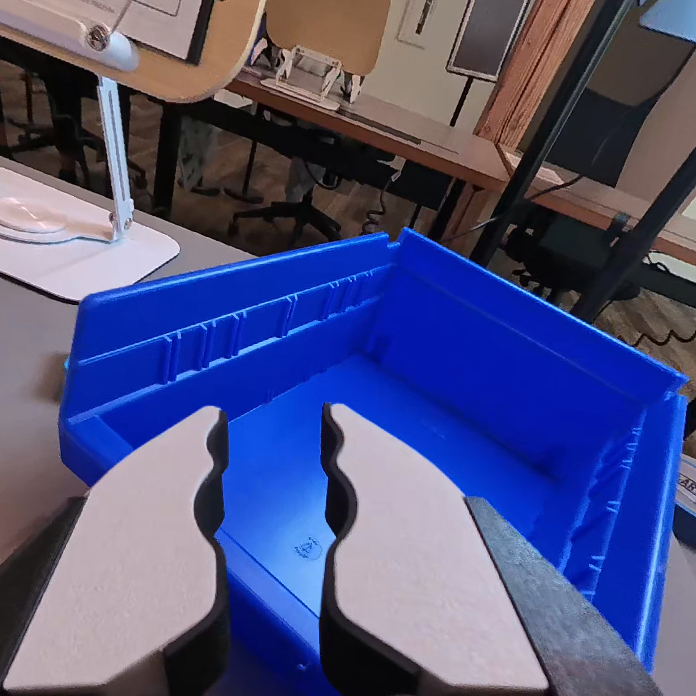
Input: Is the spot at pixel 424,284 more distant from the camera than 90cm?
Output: No.
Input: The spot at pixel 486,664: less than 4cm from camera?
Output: No.
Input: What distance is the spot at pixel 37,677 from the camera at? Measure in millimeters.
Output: Depth: 51mm.
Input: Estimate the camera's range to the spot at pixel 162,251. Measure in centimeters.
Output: It's 46.3cm away.
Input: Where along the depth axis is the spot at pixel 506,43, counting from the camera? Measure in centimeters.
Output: Roughly 258.5cm from the viewpoint.
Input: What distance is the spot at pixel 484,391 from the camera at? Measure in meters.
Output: Depth: 0.401m.
